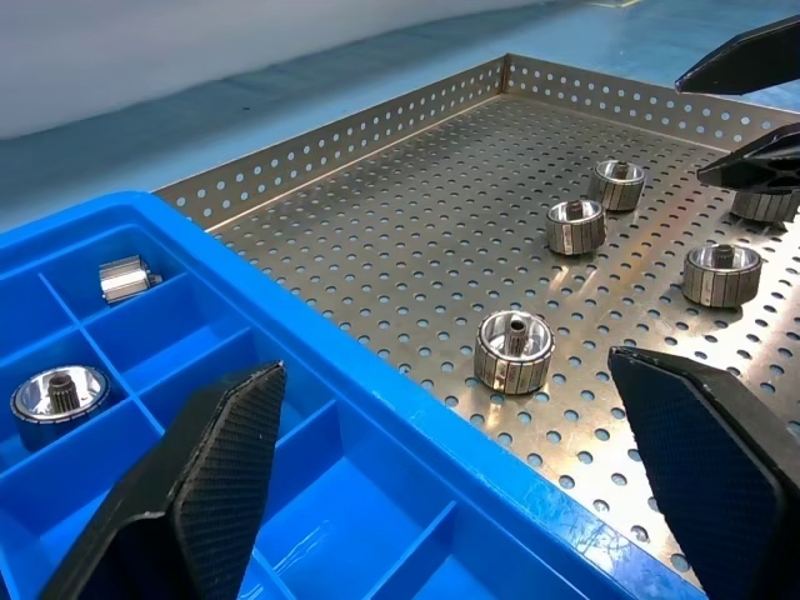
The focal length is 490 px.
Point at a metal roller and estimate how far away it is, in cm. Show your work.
Pixel: (720, 271)
Endpoints: (720, 307), (724, 243)
Apparent size = sqrt((724 - 720)**2 + (307 - 243)**2) = 64 px
Real size ~ 3.8 cm
Depth = focal length * real size / apparent size = 490 * 3.8 / 64 = 29.1 cm
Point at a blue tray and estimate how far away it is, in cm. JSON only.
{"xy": [381, 511], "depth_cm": 18.8}
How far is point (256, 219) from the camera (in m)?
0.385
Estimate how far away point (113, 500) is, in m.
0.062
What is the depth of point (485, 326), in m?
0.243
